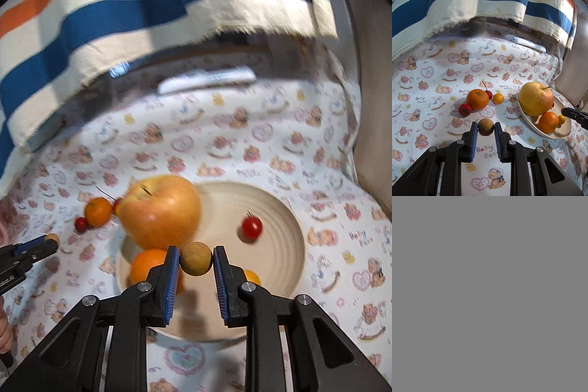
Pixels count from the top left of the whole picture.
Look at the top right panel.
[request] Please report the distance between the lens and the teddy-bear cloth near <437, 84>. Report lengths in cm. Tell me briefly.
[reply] About 22.3 centimetres.
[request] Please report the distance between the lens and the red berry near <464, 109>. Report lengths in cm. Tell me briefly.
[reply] About 18.2 centimetres.
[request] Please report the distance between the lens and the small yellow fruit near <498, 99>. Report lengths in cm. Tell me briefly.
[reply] About 22.5 centimetres.
